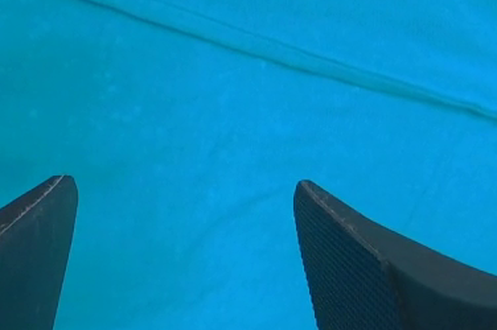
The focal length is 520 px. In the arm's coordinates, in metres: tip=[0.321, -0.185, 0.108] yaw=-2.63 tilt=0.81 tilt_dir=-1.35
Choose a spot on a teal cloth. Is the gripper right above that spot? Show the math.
Teal cloth: pixel (193, 9)
Where the gripper would land: (126, 146)
Error right in the image ≈ 0.030 m
Error up in the image ≈ 0.061 m
Image right, in the arm's axes = (cos(yaw), sin(yaw)) = (cos(-2.63), sin(-2.63)) = (-0.872, -0.490)
Image up, in the arm's axes = (-sin(yaw), cos(yaw)) = (0.490, -0.872)
Move = error right × image right + error up × image up = 0.030 × (-0.872, -0.490) + 0.061 × (0.490, -0.872) = (0.004, -0.068) m
Goal = tip + move = (0.321, -0.185) + (0.004, -0.068) = (0.325, -0.253) m
Length of the move = √(0.004² + (-0.068)²) = 0.068 m
Lined up (within 0.02 m)? 0.068 ≥ 0.02, so no
